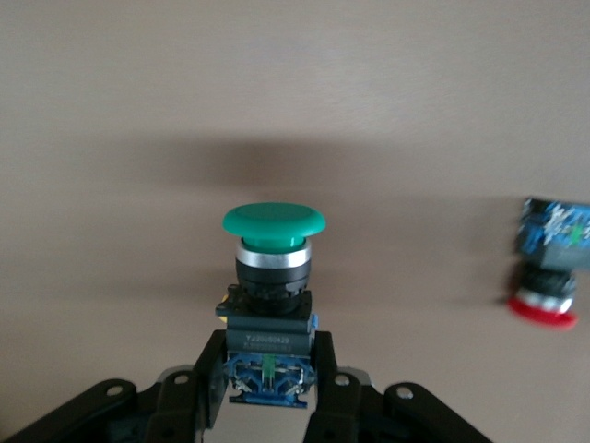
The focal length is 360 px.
front-most of the red-capped button at (543, 278), the green-capped button at (272, 278) ... green-capped button
point (170, 341) camera range (m) ... 0.26
more distant: point (482, 406) or point (213, 112) ... point (482, 406)
deeper object, point (308, 306) vs point (368, 195) ... point (368, 195)
depth of point (423, 35) (m) ... 0.20
point (336, 143) depth from viewpoint (m) ... 0.22
